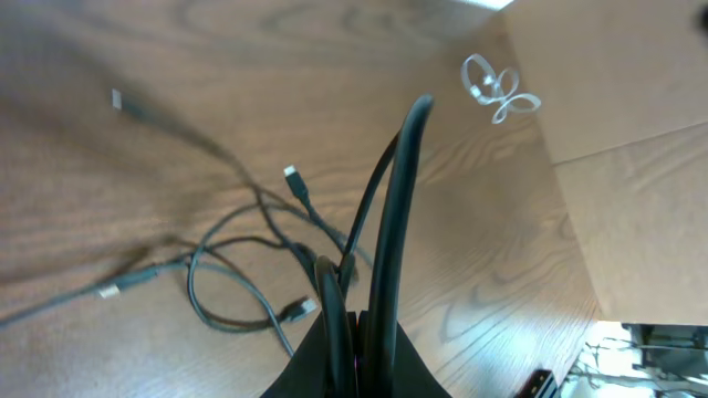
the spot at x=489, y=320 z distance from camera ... 58.7 cm
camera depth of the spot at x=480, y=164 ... 67.2 cm
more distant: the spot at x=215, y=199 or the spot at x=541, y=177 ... The spot at x=541, y=177
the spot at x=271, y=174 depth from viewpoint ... 39.2 cm
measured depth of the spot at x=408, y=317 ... 47.4 cm
